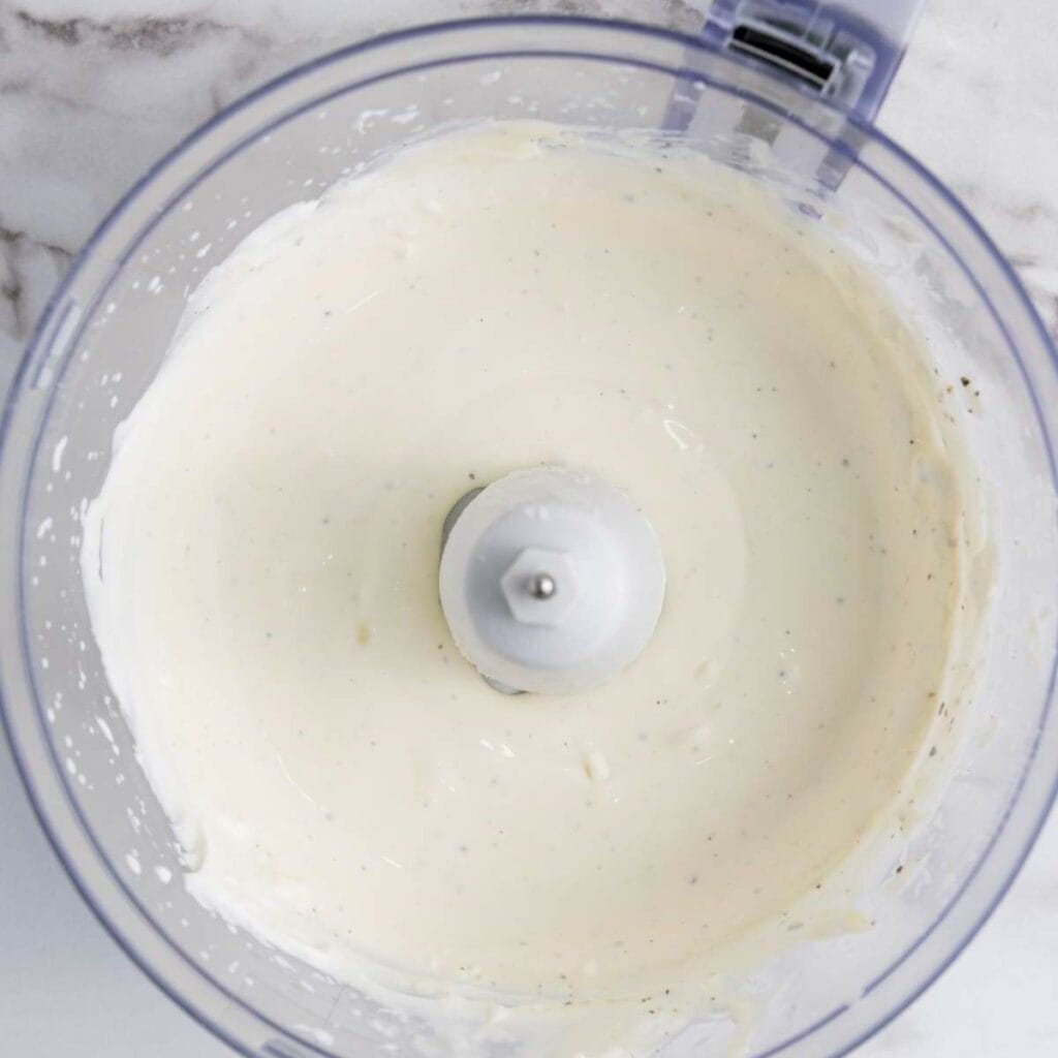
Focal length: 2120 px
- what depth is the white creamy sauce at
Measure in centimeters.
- I'd estimate 37.1 centimetres.
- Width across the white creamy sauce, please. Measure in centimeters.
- Approximately 16.0 centimetres.
